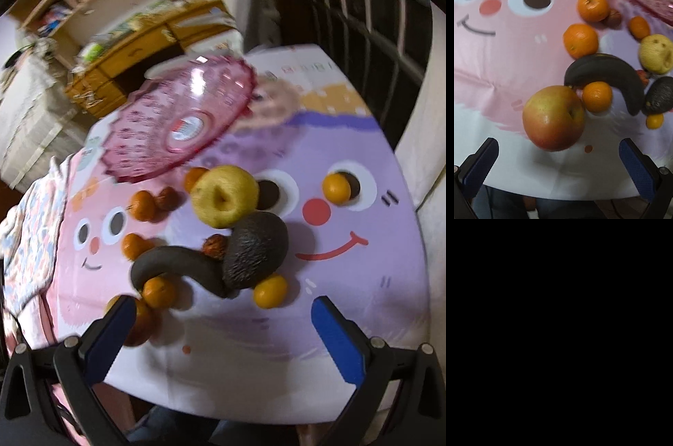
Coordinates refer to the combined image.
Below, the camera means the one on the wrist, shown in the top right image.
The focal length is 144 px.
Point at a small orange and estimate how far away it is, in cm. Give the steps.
Location: (597, 96)
Edge pixels: (595, 81), (599, 113)
Apparent size = √((599 - 595)² + (113 - 81)²) = 32 px
Real size ≈ 3.7 cm
Distance = focal length × real size / apparent size = 144 × 3.7 / 32 = 16.7 cm
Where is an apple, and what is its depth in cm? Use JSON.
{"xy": [554, 117], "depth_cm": 12.1}
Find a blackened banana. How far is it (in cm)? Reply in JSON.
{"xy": [607, 76], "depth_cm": 16.0}
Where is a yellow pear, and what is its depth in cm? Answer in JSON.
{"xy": [658, 53], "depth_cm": 15.8}
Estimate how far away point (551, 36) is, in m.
0.178
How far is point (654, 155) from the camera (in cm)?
22.9
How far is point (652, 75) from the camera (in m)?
0.212
